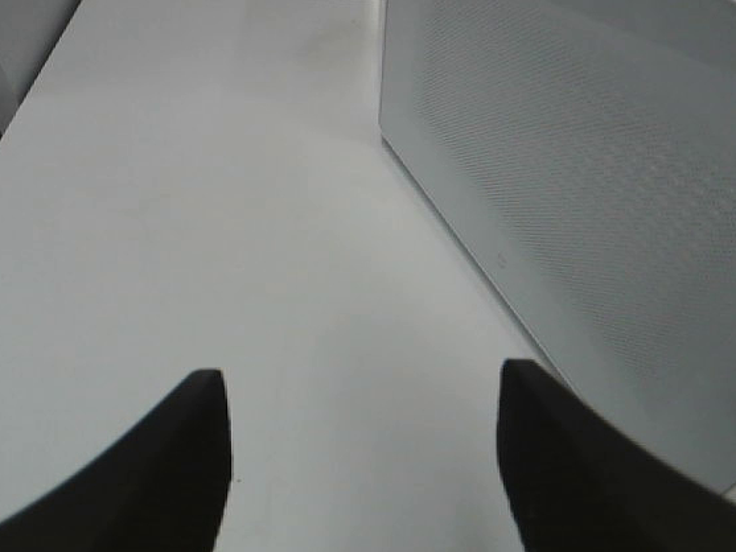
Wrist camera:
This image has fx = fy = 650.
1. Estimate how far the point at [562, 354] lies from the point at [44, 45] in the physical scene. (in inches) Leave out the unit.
21.6
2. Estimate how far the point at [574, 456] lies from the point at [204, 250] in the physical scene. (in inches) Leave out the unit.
16.3
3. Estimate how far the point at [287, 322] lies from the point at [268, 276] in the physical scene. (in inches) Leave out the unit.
1.7
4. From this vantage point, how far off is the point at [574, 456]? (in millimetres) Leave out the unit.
87
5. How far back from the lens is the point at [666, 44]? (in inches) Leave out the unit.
9.8
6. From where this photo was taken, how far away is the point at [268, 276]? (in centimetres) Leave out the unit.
45.7
